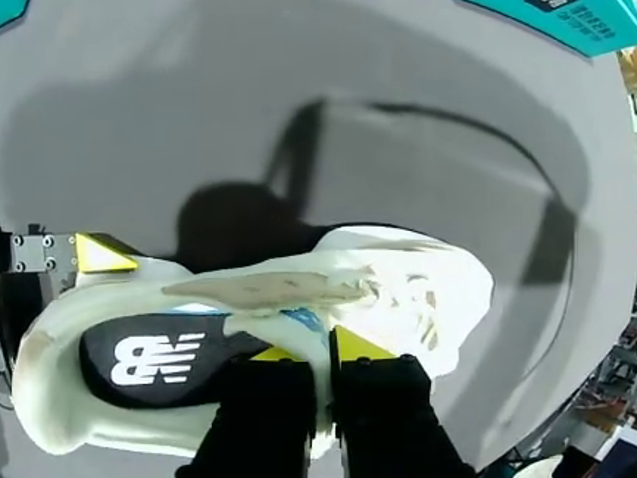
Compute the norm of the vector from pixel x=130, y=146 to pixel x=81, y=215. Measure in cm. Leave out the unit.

5.8

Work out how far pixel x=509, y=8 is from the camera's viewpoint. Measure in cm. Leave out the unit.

22.5

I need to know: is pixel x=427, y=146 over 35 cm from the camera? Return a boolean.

False

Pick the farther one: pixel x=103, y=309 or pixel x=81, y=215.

pixel x=81, y=215

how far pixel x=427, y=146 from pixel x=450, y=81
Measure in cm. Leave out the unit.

7.0

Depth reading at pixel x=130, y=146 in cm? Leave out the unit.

16.8

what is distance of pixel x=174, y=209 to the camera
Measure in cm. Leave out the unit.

18.2

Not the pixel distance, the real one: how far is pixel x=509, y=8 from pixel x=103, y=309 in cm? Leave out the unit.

43.2

